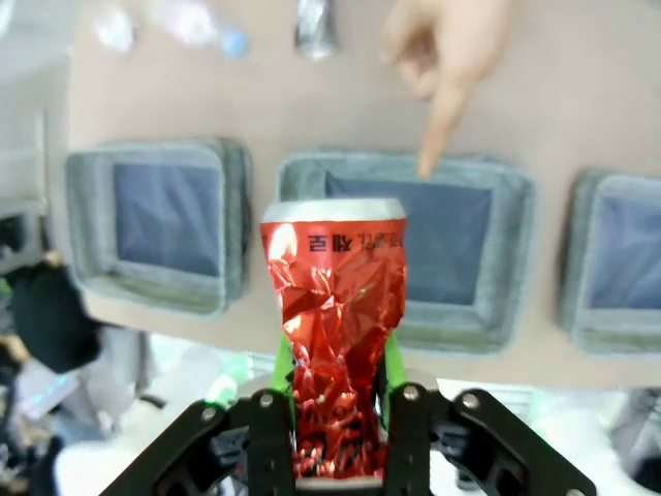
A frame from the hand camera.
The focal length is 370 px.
Along the camera's viewing axis, pixel column 478, row 425 is 3.5 in out.
The depth of pixel column 166, row 29 is 17.8 in.
From where the picture was taken, pixel column 132, row 268 is about 22.3 in away.
As far as I can tell, pixel column 281, row 269 is 4.8 in from the camera.
The camera sees pixel column 310, row 406 at a depth of 4.5 in.
Relative to the camera, pixel column 326, row 191 sits at a depth of 18.4 in.
The distance between the lens and pixel column 390, row 447 is 3.3 in.
